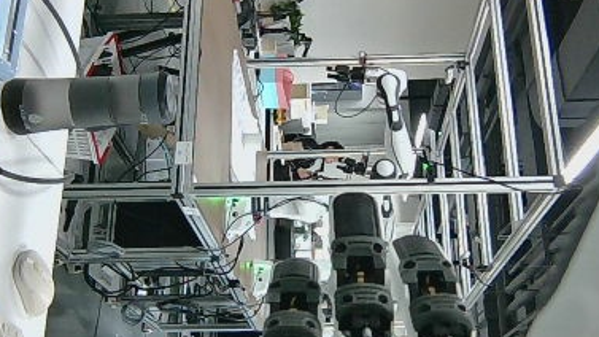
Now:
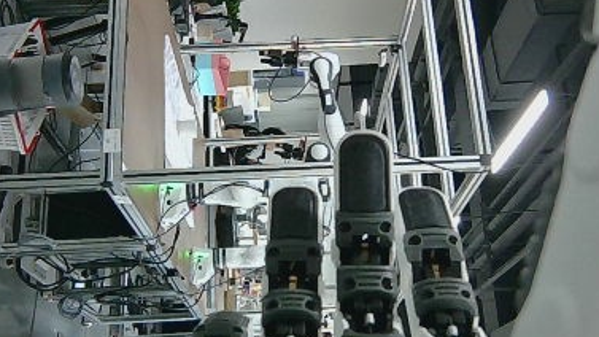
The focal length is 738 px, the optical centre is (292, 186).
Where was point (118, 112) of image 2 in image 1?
[190, 125]
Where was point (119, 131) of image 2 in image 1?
[191, 143]
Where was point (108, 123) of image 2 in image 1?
[180, 135]
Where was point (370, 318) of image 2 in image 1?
moved
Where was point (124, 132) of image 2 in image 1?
[196, 145]
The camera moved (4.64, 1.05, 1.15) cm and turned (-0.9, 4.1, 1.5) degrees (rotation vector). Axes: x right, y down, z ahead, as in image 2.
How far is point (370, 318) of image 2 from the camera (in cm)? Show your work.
Same point in image 1: it moved, so can't triangulate
Estimated depth ≈ 21.1 cm
